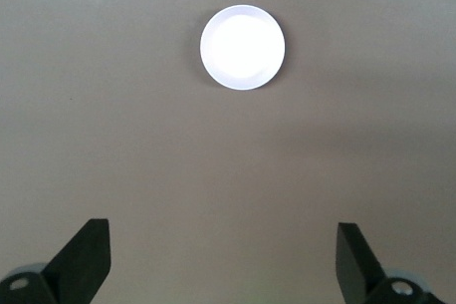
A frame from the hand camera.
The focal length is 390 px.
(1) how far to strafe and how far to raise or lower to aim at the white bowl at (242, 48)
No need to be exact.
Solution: Go 0 centimeters to the right and 10 centimeters up.
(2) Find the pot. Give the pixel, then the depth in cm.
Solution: This image doesn't seem to have a pot in it.
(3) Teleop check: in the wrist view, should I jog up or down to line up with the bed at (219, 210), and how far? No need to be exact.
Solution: I don't see the bed anywhere in the frame.
